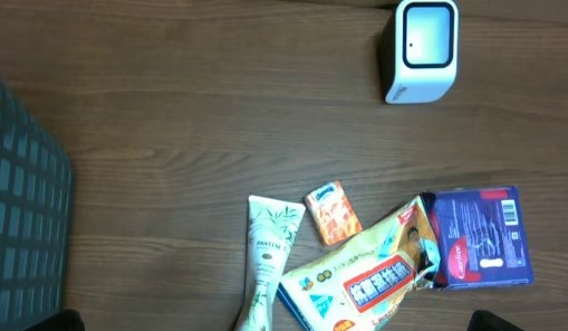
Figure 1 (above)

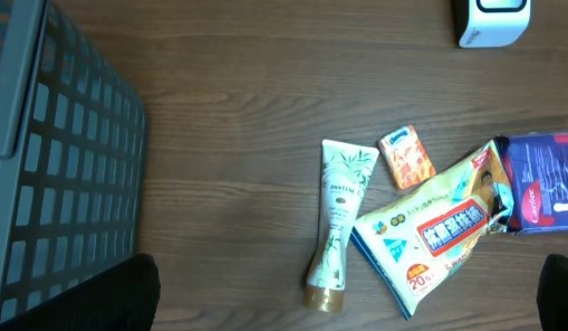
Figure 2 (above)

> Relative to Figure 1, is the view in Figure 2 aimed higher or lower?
Lower
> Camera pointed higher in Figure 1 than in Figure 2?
Yes
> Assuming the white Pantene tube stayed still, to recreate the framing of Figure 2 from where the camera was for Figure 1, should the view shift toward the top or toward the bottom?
Toward the bottom
